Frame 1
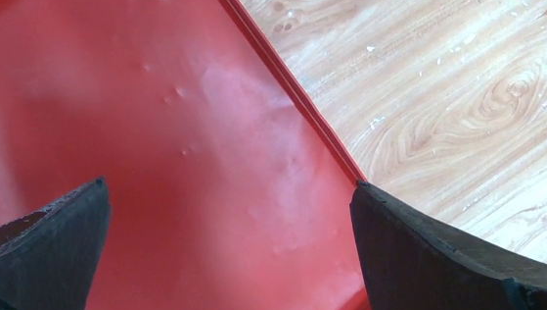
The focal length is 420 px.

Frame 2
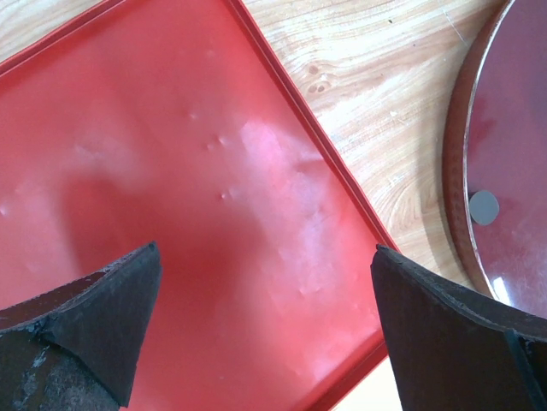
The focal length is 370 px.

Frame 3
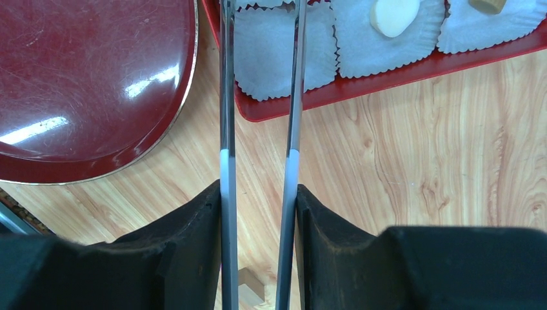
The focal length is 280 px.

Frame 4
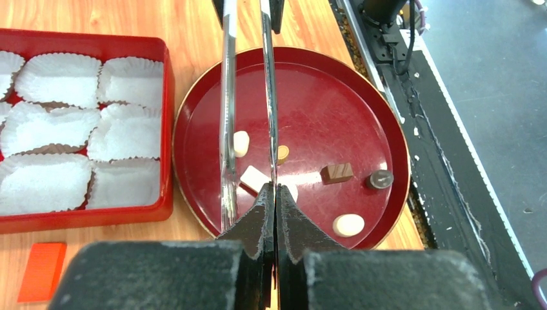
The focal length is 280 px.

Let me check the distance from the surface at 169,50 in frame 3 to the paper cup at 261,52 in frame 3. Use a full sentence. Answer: In the real scene, the surface at 169,50 in frame 3 and the paper cup at 261,52 in frame 3 are separated by 75 millimeters, point to point.
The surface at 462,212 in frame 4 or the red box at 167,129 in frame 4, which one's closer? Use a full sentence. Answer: Out of the red box at 167,129 in frame 4 and the surface at 462,212 in frame 4, closest to the camera is the red box at 167,129 in frame 4.
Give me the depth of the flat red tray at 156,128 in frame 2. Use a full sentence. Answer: The z-distance from the camera to the flat red tray at 156,128 in frame 2 is 188 millimeters.
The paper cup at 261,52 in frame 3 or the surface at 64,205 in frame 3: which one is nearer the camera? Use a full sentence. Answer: Measured from the camera, the closer of the paper cup at 261,52 in frame 3 and the surface at 64,205 in frame 3 is the paper cup at 261,52 in frame 3.
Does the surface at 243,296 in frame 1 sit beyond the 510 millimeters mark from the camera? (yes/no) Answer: No
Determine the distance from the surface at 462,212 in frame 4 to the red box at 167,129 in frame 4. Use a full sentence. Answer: The Euclidean distance from the surface at 462,212 in frame 4 to the red box at 167,129 in frame 4 measures 403 millimeters.
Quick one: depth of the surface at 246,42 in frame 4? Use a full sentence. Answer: The surface at 246,42 in frame 4 sits 419 millimeters from the camera.
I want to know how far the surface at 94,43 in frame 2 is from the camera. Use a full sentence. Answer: The z-distance from the camera to the surface at 94,43 in frame 2 is 177 millimeters.
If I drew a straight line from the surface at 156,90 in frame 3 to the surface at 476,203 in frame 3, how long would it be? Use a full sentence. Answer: Between the surface at 156,90 in frame 3 and the surface at 476,203 in frame 3, the distance is 382 millimeters.
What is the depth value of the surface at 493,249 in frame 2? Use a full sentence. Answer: In camera coordinates, the surface at 493,249 in frame 2 has a depth of 260 millimeters.
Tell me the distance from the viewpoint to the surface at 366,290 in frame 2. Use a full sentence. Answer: From the lens, the surface at 366,290 in frame 2 is about 234 millimeters away.
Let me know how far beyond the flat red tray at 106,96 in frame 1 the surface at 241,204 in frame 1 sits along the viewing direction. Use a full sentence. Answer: The distance from the camera to the surface at 241,204 in frame 1 exceeds that to the flat red tray at 106,96 in frame 1 by 31 millimeters.
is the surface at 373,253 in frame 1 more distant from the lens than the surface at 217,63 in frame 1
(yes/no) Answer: No
